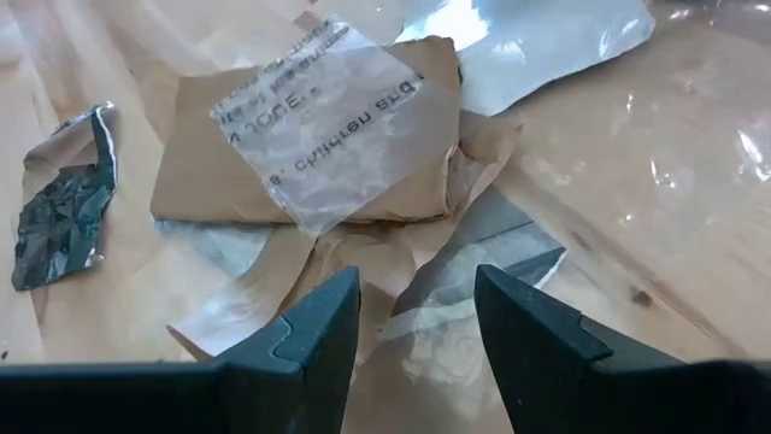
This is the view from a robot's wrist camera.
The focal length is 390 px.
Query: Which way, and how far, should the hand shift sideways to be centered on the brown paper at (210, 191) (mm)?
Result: 79 millimetres left
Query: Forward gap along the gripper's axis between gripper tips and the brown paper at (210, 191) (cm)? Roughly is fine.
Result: 5 centimetres
